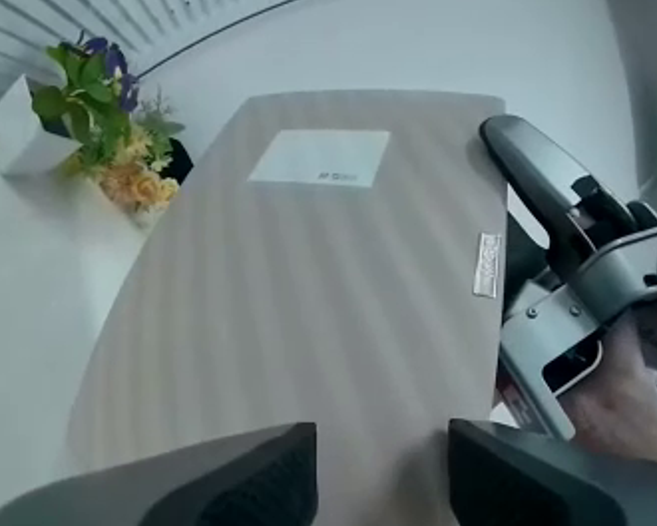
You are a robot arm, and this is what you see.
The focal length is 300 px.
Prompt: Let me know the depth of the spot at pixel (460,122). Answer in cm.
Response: about 17.1 cm

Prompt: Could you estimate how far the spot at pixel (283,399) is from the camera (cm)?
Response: about 11.6 cm

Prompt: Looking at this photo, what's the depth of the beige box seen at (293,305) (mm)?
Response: about 128 mm

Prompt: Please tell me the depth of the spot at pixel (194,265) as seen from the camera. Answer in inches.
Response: about 5.9 in

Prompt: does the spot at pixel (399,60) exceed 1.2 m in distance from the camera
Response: no

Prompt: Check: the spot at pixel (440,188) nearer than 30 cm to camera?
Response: yes

